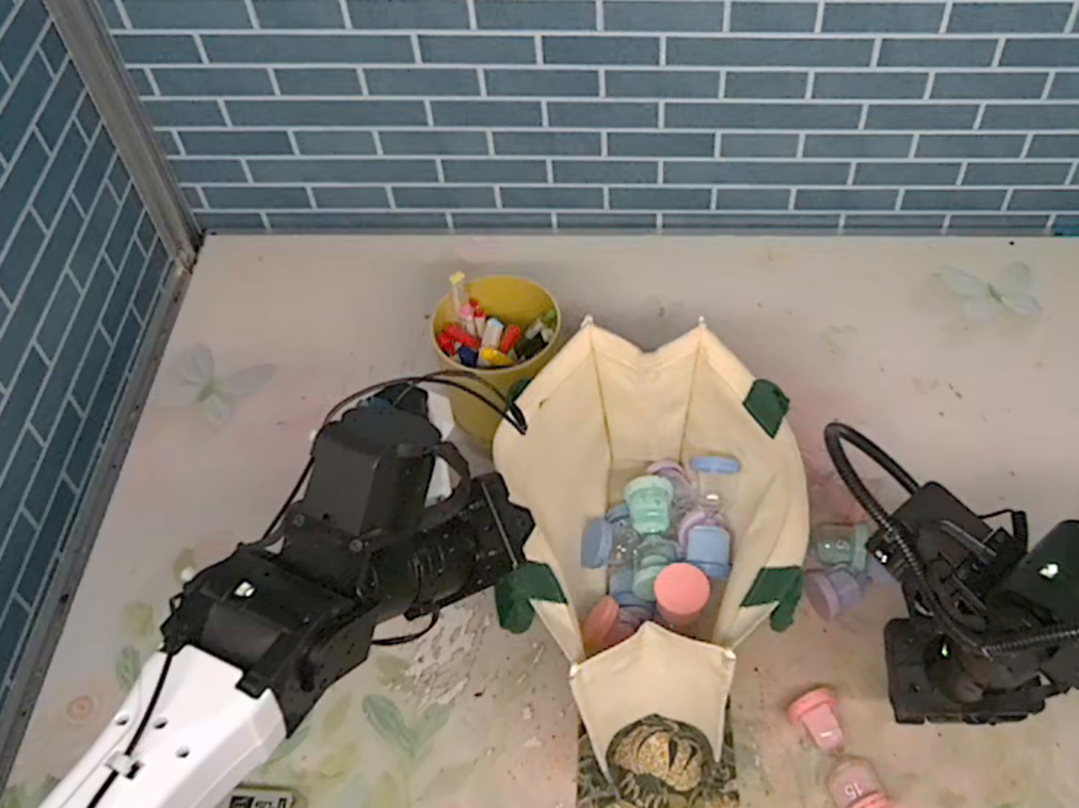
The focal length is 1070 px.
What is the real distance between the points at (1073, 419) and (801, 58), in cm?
45.8
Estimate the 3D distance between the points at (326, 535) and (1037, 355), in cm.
81.2
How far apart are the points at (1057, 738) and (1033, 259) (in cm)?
55.1
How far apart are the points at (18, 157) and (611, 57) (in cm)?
55.4
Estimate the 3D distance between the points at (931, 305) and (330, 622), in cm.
82.5
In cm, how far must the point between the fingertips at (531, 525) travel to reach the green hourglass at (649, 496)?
17.1
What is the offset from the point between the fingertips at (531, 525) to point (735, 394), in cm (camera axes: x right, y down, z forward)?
15.4, -9.0, 8.1
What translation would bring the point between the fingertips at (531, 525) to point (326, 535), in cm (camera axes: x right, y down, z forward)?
-8.6, -3.2, -20.6
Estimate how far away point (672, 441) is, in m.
0.985
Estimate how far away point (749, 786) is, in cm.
84.8
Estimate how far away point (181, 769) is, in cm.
47.3
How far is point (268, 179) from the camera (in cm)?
121.4
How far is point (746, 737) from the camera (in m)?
0.871
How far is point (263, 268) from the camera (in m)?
1.217
